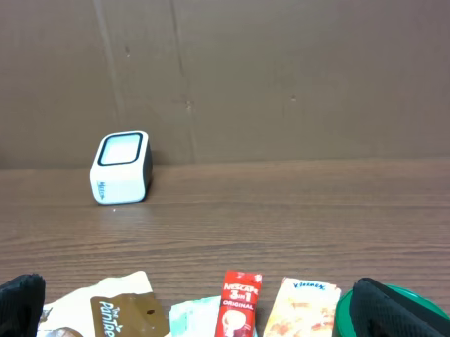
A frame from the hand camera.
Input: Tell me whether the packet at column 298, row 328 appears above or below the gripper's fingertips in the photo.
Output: The packet at column 298, row 328 appears below the gripper's fingertips in the photo.
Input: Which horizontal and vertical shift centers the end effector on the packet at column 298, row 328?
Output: It needs 3.2 inches right and 5.9 inches down.
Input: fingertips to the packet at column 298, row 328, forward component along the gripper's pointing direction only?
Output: 4.5 inches forward.
